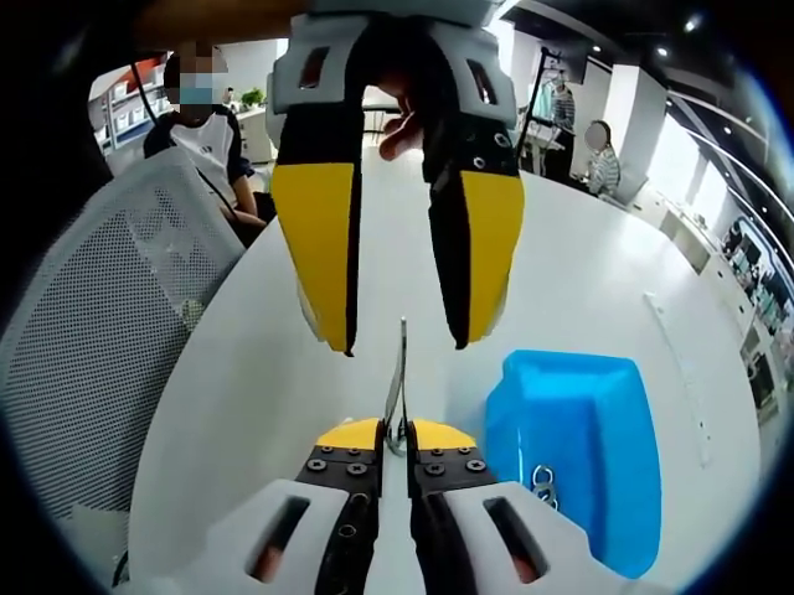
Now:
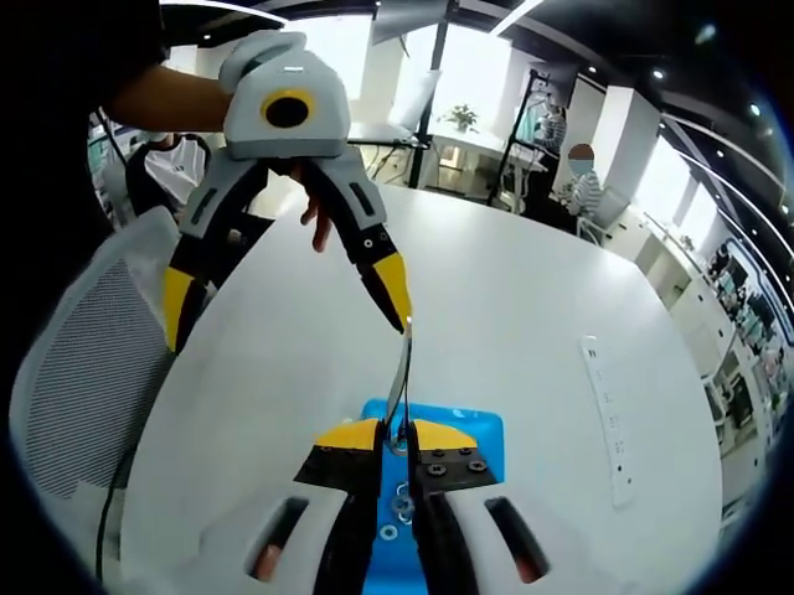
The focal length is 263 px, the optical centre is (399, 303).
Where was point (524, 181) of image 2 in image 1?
[541, 161]
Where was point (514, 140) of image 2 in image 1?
[531, 118]
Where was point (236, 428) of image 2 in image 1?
[286, 423]
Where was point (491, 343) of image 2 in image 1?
[580, 296]
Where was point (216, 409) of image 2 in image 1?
[252, 397]
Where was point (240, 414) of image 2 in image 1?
[290, 401]
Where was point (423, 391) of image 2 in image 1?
[533, 347]
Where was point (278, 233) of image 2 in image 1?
hidden
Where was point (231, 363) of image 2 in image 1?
[272, 331]
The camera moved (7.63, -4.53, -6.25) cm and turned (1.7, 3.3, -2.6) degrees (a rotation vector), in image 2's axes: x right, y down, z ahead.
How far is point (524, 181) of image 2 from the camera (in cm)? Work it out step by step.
Match in image 1: (541, 161)
Lens distortion: too large to triangulate
Estimated depth ≈ 192.6 cm
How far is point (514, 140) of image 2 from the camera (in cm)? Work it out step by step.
Match in image 1: (531, 118)
Lens distortion: too large to triangulate
Estimated depth ≈ 137.9 cm
